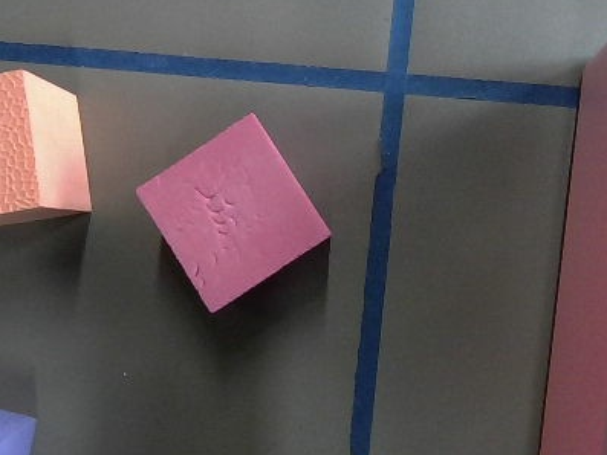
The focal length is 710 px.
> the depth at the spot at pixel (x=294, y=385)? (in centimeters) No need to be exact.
35 centimeters
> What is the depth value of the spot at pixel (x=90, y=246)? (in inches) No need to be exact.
14 inches
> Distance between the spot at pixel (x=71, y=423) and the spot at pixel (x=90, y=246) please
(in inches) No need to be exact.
4 inches
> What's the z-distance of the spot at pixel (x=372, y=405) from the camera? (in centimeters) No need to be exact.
35 centimeters
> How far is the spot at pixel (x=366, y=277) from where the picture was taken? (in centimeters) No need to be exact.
35 centimeters
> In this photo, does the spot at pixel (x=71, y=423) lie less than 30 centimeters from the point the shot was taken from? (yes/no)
no
